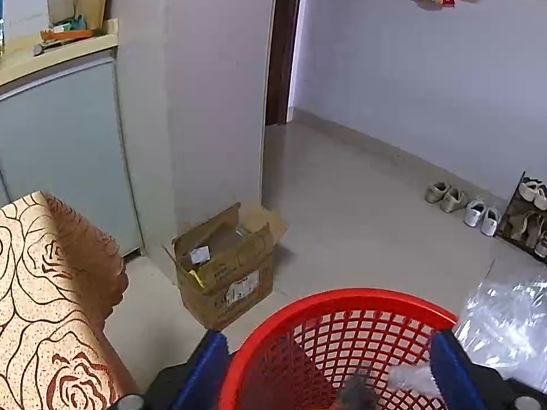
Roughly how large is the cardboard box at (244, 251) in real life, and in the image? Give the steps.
Physical size ≈ 36.7 cm
Opposite edges: (181, 296), (284, 223)
Apparent size = √((284 − 181)² + (296 − 223)²) = 126 px
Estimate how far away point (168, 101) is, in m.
0.654
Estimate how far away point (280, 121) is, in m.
2.213
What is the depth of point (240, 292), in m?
0.977
